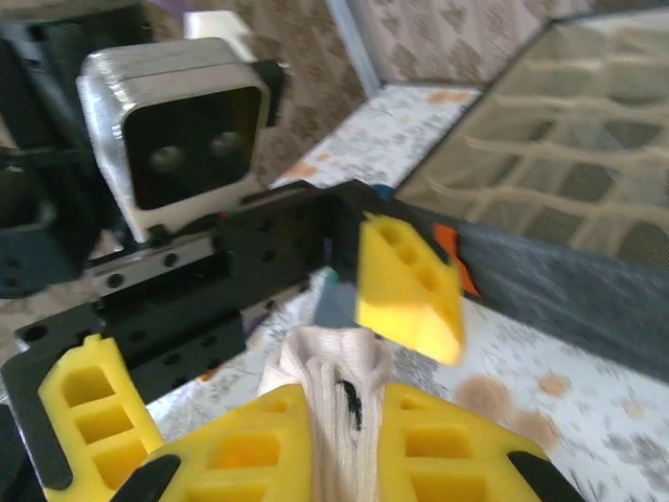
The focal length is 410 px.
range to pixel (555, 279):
10.7 in.
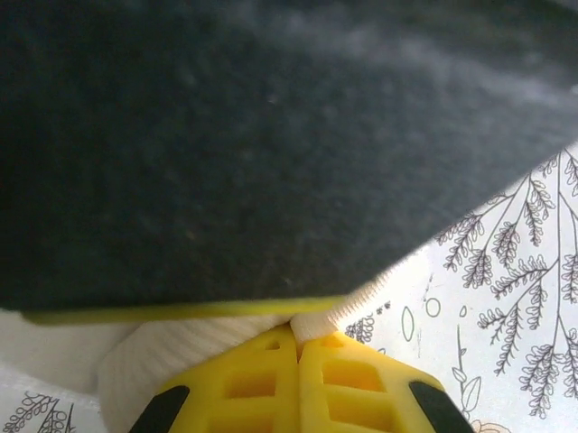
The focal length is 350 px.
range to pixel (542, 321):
5.1 in.
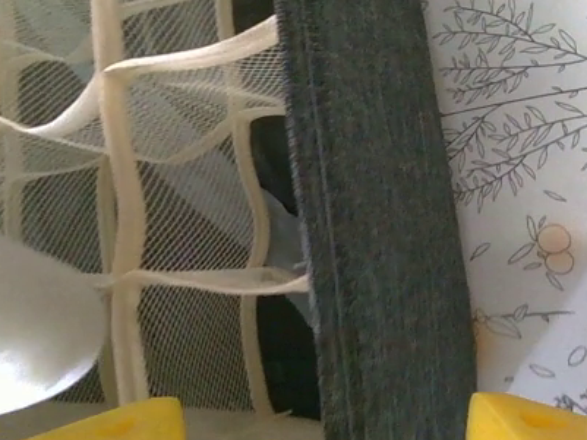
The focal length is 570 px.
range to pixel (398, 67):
6.2 in.
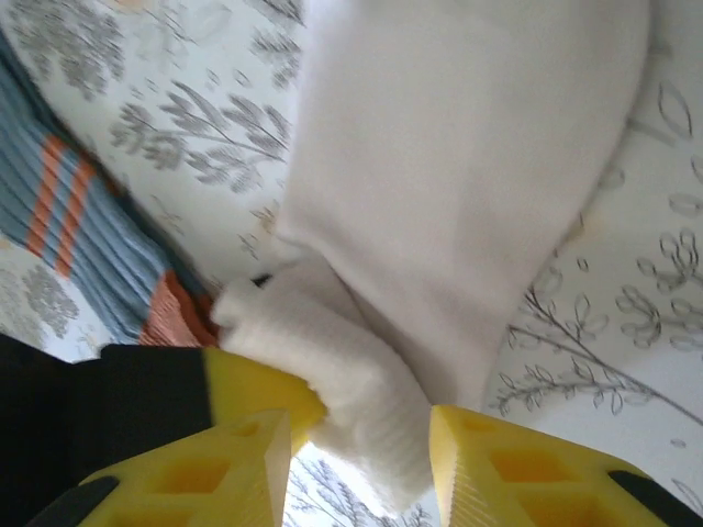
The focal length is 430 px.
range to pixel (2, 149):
8.6 in.
